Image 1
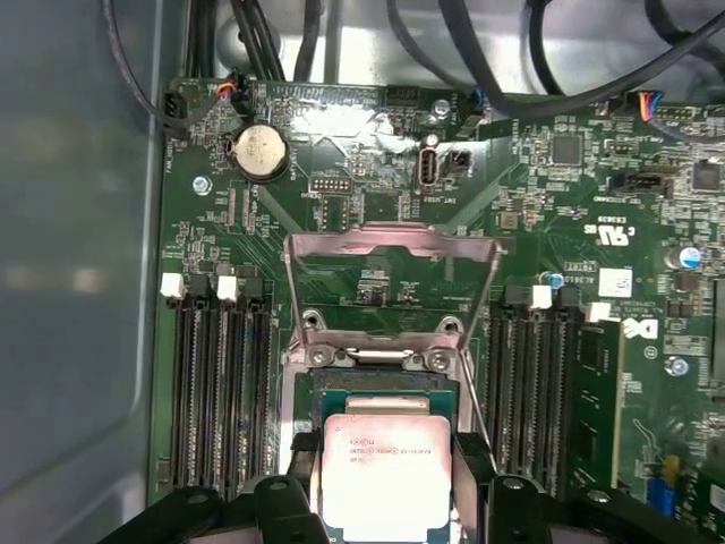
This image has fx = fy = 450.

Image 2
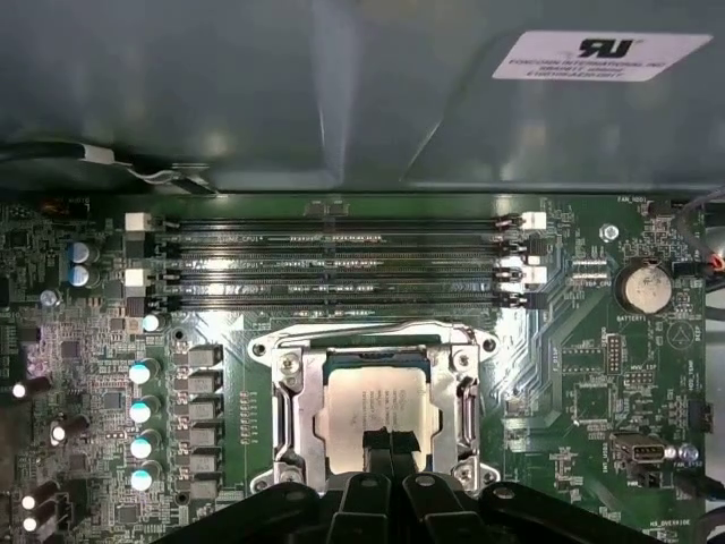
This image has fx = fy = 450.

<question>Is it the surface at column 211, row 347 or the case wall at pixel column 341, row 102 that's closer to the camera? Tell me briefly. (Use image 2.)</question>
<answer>Should be the case wall at pixel column 341, row 102.</answer>
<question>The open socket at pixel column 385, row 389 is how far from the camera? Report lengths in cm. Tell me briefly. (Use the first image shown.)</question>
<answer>Depth: 15.7 cm.</answer>
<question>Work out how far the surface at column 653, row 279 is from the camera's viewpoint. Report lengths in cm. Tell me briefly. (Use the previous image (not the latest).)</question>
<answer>I'd estimate 18.2 cm.</answer>
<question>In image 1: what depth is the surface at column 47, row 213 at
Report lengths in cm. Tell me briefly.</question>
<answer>The surface at column 47, row 213 sits about 11.9 cm away.</answer>
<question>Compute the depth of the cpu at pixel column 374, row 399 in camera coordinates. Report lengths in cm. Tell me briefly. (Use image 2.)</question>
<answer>Looks like 17.8 cm.</answer>
